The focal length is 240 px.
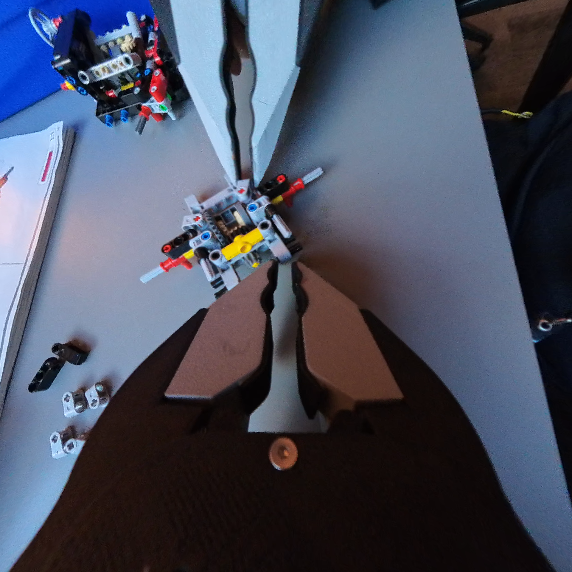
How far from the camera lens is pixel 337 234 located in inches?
6.12

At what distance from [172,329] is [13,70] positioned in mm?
287

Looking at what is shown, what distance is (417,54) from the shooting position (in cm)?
17.6

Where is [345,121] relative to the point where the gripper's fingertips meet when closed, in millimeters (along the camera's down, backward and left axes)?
(-105, -22, -43)

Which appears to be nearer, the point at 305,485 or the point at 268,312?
the point at 305,485

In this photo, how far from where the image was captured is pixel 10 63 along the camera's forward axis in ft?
0.697

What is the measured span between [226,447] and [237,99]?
0.788ft

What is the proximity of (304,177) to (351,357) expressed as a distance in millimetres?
127

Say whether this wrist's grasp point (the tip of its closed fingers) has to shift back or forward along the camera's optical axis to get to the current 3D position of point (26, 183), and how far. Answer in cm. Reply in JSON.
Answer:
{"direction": "forward", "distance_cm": 6.1}

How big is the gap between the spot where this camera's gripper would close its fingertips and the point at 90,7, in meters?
0.276

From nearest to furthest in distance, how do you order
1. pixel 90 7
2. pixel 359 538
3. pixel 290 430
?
pixel 359 538
pixel 290 430
pixel 90 7

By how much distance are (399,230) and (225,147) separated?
0.384 ft

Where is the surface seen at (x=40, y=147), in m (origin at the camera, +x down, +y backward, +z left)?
(-0.128, -0.221, 0.226)

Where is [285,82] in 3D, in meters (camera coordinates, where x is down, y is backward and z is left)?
(-0.108, -0.127, 0.000)

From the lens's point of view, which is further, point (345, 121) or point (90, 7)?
point (90, 7)

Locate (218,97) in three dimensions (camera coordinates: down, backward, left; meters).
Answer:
(-0.102, -0.131, 0.037)

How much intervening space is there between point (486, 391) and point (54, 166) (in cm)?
35.3

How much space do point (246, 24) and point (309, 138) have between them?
73 mm

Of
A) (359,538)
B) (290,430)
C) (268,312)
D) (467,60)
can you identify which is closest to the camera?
(359,538)

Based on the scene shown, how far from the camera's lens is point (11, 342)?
175 mm

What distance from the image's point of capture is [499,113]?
0.280 metres

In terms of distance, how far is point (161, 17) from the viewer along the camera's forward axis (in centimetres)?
11.6

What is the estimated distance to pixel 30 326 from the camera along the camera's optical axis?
182mm

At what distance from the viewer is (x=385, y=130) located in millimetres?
167

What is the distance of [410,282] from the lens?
14.0 cm

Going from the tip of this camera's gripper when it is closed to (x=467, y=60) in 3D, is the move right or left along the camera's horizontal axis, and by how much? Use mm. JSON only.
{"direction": "right", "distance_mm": 127}

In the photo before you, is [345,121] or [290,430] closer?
[290,430]
